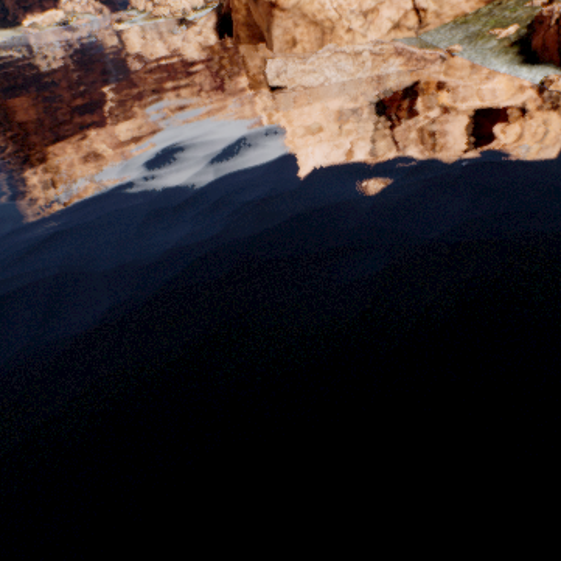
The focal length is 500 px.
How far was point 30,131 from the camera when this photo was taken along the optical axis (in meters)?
34.9

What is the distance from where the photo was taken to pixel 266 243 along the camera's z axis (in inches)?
659

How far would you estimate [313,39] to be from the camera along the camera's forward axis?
43204 millimetres

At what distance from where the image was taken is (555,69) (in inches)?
1015

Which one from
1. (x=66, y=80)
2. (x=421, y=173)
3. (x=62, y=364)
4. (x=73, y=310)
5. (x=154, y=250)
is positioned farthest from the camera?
(x=66, y=80)

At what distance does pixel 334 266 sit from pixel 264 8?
40597 millimetres

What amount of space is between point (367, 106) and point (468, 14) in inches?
845

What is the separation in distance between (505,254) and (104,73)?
48744 millimetres

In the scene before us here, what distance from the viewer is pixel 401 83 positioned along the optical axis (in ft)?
98.7

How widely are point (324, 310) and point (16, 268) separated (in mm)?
11605

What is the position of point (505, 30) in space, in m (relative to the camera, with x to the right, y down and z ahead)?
(16.49, -18.24, 32.55)

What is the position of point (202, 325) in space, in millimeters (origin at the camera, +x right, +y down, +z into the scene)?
(-1988, 1092, 13856)

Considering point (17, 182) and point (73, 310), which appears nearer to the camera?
point (73, 310)

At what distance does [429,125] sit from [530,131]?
477 centimetres

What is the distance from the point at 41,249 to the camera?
19.4 meters

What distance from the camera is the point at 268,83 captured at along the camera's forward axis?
3299cm

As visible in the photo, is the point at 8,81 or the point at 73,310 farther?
the point at 8,81

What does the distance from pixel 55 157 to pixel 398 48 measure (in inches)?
914

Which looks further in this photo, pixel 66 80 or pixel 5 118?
pixel 66 80

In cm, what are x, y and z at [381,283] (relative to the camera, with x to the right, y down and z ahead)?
(285, 3, 1378)

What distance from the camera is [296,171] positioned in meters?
21.3

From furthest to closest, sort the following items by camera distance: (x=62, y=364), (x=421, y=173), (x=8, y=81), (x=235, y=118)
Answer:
(x=8, y=81), (x=235, y=118), (x=421, y=173), (x=62, y=364)

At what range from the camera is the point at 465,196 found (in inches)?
662
